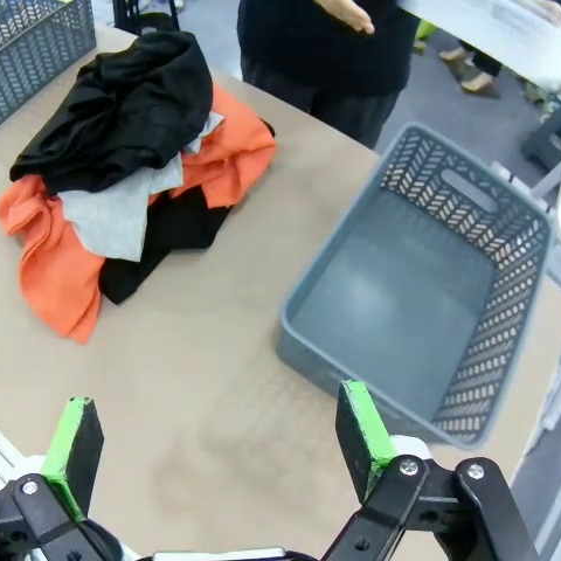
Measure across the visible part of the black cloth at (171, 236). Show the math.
True span ≈ 15.9 cm
Edges: (118, 303), (203, 196)
Apparent span = sqrt((203 - 118)^2 + (303 - 196)^2) = 137 px
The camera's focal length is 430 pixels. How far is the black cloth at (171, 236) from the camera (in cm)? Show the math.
Distance = focal length * true span / apparent span = 430 * 15.9 / 137 = 49.9 cm
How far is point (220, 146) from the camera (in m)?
0.465
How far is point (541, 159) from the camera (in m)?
1.748
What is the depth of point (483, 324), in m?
0.465
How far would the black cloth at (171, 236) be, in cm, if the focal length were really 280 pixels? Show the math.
Distance = focal length * true span / apparent span = 280 * 15.9 / 137 = 32.5 cm
